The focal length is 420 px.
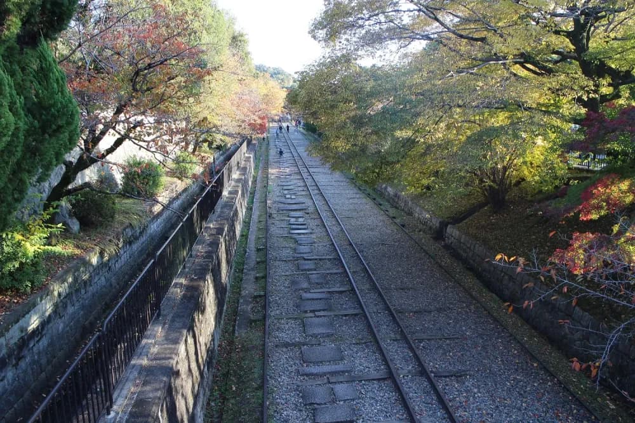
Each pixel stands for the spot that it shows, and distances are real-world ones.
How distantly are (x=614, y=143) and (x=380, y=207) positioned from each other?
13129 millimetres

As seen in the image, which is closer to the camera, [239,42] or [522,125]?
[522,125]

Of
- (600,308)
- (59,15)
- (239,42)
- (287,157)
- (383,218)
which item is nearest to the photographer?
(59,15)

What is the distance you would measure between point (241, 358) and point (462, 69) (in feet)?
26.6

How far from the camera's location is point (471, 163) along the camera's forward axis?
31.9ft

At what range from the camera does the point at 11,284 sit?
6.41 meters

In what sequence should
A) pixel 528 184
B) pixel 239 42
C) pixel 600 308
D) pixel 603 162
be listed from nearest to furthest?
pixel 600 308 < pixel 603 162 < pixel 528 184 < pixel 239 42

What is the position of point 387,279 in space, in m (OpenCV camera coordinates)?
(1.95, 1.90, 11.66)

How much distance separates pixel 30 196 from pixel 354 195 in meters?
17.1

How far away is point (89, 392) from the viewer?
440 centimetres

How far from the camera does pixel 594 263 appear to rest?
6.08 meters

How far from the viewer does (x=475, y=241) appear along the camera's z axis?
41.3ft

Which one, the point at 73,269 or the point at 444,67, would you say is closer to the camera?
the point at 73,269

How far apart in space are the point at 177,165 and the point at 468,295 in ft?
40.8

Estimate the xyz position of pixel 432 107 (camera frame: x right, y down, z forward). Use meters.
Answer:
(2.66, -2.40, 9.70)

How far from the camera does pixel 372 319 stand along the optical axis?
9414mm

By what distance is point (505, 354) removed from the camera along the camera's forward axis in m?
8.19

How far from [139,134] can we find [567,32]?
10003mm

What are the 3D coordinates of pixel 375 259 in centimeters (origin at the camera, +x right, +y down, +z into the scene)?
(184, 151, 1328)

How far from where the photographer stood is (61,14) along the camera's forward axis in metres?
5.13

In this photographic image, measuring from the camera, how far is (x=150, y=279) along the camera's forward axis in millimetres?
6609

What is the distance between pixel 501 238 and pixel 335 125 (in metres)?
5.77
